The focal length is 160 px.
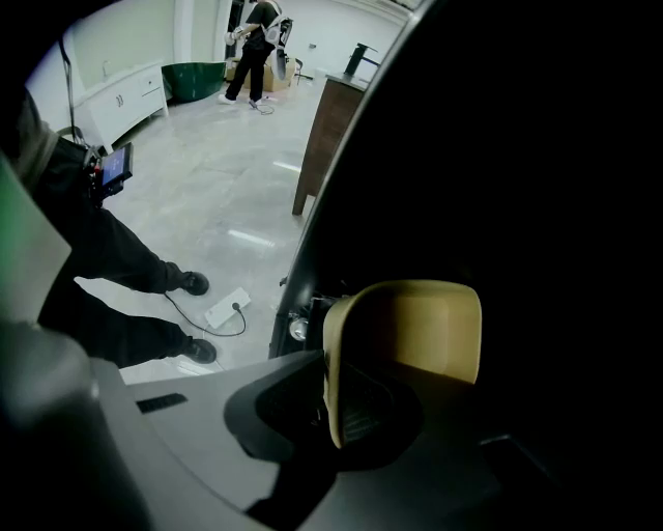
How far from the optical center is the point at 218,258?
751 mm

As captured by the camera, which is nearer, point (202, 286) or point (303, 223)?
point (202, 286)

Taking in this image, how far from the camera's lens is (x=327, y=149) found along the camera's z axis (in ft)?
1.875

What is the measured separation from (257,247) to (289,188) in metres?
0.513

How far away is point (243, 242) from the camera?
0.825 metres

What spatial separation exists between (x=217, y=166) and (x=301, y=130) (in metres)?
1.006

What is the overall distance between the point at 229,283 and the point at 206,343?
1.053ft

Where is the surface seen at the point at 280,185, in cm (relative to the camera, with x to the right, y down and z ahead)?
(-34.5, -61.7, 101.9)

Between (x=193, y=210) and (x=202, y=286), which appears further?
(x=193, y=210)

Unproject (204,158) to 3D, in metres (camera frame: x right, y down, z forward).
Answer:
(-0.989, -0.904, 0.900)

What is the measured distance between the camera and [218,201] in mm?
838

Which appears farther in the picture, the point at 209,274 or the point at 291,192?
the point at 291,192

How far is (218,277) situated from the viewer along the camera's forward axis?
2.386 feet

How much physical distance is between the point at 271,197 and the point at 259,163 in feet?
1.267

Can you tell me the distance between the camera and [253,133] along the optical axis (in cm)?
112.9

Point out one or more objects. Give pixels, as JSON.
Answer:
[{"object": "yellow container", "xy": [414, 332]}]

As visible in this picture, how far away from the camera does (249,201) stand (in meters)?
0.906

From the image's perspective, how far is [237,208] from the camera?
2.844 feet
